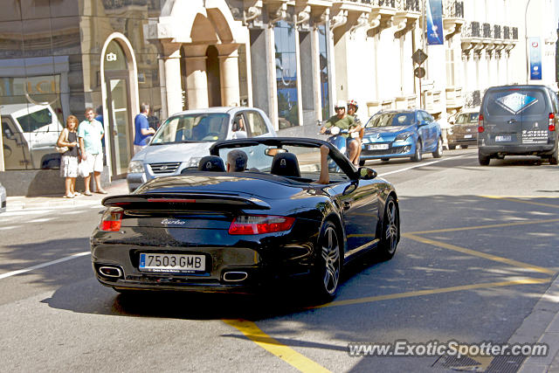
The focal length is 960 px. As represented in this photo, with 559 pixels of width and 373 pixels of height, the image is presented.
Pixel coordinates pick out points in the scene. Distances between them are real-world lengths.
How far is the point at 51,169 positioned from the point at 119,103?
300cm

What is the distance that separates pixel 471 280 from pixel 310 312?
1.82 meters

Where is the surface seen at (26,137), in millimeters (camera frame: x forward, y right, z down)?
(21484, -5687, -1100)

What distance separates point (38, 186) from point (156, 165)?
19.4 feet

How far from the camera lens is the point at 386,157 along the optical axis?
2591cm

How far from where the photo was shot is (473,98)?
66.7 m

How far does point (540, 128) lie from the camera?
22.0 meters

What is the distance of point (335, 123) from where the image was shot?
19.3 metres

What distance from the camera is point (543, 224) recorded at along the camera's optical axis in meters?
11.9

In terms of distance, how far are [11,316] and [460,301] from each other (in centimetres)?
354

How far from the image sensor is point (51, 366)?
5918mm

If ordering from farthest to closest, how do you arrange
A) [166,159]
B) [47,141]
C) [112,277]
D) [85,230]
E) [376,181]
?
[47,141] > [166,159] > [85,230] > [376,181] > [112,277]

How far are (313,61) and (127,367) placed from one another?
106ft

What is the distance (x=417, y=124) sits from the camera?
26656 millimetres

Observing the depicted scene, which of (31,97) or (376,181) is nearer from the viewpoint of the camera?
(376,181)

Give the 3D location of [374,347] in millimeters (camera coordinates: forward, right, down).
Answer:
(6203, 615, 1044)

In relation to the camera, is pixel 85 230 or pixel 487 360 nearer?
pixel 487 360

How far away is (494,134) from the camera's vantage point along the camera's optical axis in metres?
22.4

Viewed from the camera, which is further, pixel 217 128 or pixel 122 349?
pixel 217 128

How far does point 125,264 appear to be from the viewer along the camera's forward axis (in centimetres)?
715

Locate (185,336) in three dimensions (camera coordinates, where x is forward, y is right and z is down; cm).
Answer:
(659, -65, 104)

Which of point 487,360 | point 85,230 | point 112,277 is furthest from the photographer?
point 85,230

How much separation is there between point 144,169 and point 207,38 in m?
14.0
